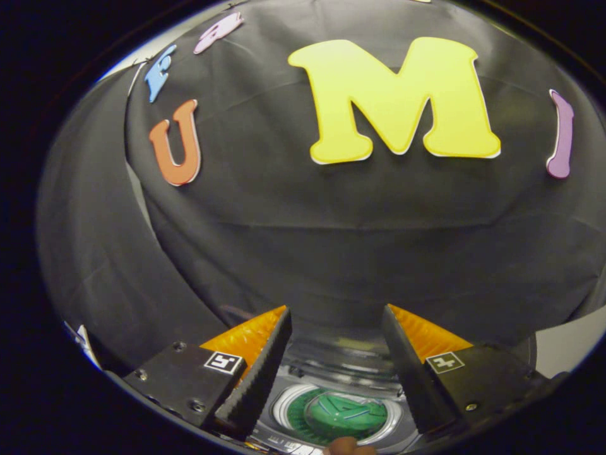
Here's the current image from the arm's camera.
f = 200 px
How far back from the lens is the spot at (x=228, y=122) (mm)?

Around 438mm

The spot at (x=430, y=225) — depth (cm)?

Around 37.6cm

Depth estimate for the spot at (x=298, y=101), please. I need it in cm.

Around 34.1cm

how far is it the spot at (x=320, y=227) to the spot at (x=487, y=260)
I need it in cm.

Around 44.7cm

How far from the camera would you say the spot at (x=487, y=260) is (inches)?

Around 13.6in

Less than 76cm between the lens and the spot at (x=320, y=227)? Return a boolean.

True

